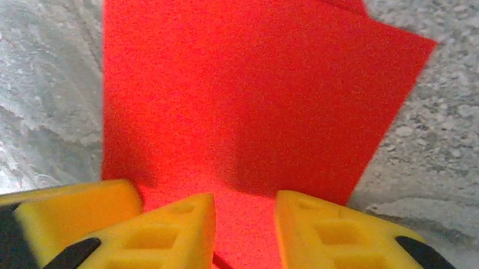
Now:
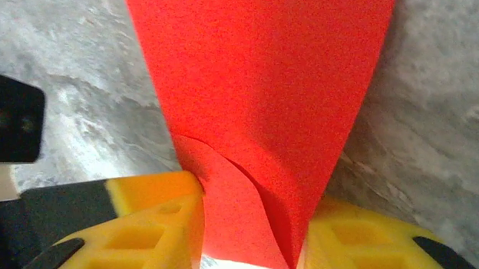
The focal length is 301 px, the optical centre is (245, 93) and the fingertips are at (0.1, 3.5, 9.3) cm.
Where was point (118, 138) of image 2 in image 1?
[25, 165]
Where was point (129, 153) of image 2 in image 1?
[36, 182]
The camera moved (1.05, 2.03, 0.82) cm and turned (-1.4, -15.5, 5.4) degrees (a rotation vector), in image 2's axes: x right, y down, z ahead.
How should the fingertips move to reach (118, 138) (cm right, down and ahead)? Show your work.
Match in image 1: (25, 165)
Lens distortion: small
With the camera's turn undone = (25, 165) rotated by (1.4, 15.5, -5.4) degrees = (138, 162)
Disparity in y = 162 - 138 = 24 px
Pixels from centre = 162 - 93 = 69 px
Depth = (focal length × move down - pixels from centre × move ahead) / disparity = (301 × 2.03 - 69 × 0.82) / 24 = (611.03 - 56.58) / 24 = 554.45 / 24 = 23.1 cm
Right of the camera = (x - centre x) × depth / focal length = (118 - 245) × 23.1 / 301 = -9.7 cm
Down from the camera = (y - centre y) × depth / focal length = (138 - 93) × 23.1 / 301 = 3.5 cm
From the fingertips = (right, down, depth) - fingertips = (-9.7, 3.5, 23.1) - (0.1, 3.5, 9.3) = (-9.8, 0.0, 13.8) cm
Between the fingers? no
